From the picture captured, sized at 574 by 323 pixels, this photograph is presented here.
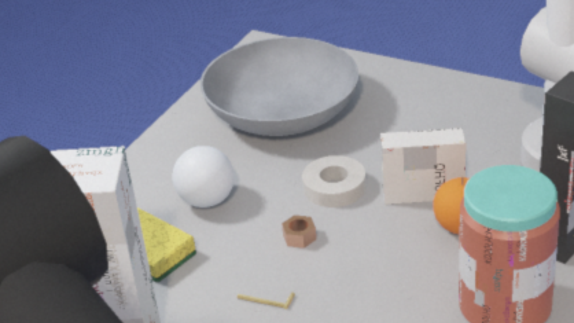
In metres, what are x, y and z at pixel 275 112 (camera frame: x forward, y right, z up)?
(1.361, -0.014, 0.061)

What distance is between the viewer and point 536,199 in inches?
37.88

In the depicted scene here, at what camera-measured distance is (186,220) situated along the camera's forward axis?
1.21m

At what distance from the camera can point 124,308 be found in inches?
37.95

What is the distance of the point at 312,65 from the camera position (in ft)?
4.61

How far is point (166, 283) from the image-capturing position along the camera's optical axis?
112.9cm

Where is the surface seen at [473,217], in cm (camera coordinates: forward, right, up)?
(96.8, 16.4, -5.0)

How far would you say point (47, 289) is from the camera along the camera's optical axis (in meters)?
0.45

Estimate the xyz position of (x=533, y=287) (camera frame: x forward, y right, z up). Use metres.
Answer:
(0.988, 0.223, -0.115)

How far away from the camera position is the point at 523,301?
0.99 metres

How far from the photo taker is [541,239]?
958mm

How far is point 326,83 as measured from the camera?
1.39 metres
